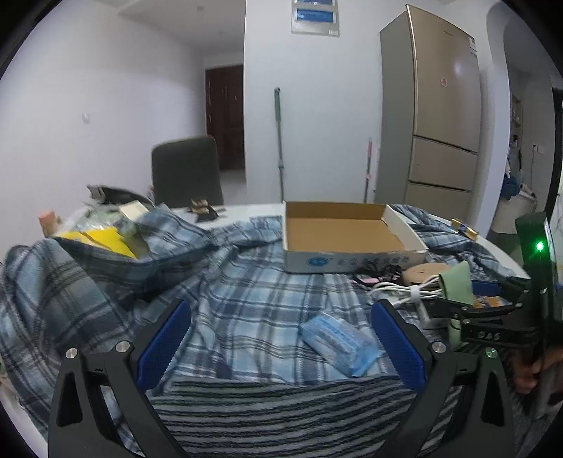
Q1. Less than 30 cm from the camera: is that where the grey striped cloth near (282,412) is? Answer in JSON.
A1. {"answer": true}

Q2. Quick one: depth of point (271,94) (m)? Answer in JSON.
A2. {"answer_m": 1.218}

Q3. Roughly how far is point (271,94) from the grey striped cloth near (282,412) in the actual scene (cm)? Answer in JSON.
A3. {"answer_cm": 154.3}

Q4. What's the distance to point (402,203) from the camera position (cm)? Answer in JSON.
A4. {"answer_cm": 108.8}

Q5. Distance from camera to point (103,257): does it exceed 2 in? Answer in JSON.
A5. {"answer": true}

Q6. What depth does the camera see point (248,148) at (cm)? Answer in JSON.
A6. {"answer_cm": 140.4}

